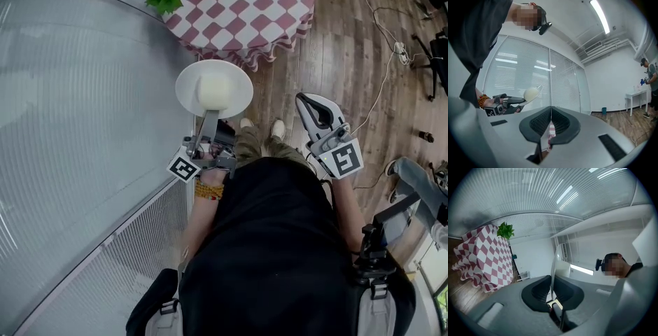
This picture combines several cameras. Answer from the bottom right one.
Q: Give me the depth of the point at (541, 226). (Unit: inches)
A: 41.6 in
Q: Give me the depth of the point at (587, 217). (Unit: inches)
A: 32.4 in
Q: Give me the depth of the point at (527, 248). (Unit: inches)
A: 100.2 in
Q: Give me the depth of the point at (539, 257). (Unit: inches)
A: 115.1 in
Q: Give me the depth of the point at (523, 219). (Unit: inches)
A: 22.0 in
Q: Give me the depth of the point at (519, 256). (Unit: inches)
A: 92.1 in
